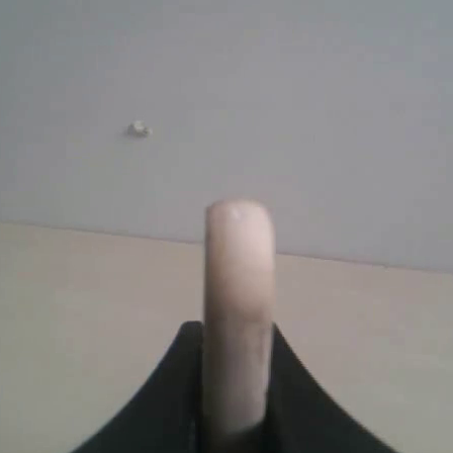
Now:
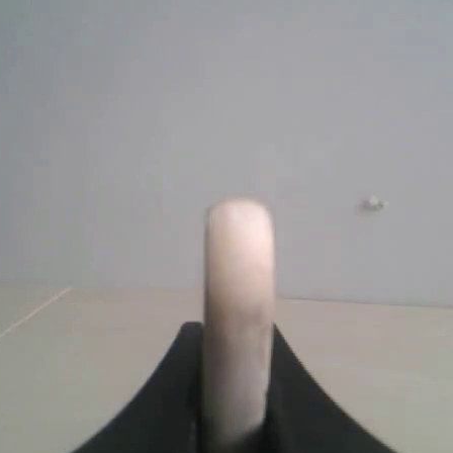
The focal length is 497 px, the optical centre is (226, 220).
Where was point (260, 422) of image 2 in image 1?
moved
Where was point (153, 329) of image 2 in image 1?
out of view
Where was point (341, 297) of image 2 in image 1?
[113, 233]
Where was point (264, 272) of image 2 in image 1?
moved
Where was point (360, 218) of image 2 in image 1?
[128, 149]
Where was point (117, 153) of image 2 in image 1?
out of view
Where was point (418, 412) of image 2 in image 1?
[128, 350]
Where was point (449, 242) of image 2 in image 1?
[211, 181]
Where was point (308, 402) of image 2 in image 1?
on the gripper
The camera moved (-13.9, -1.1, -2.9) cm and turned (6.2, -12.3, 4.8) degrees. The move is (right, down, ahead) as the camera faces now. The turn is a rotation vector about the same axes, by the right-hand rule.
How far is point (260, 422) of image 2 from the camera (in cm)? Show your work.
Match in image 1: it moved, so can't triangulate
Depth by eye ≈ 8.6 cm
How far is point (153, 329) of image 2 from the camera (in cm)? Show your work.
Match in image 1: out of view, so can't triangulate
Depth by eye ≈ 63.4 cm
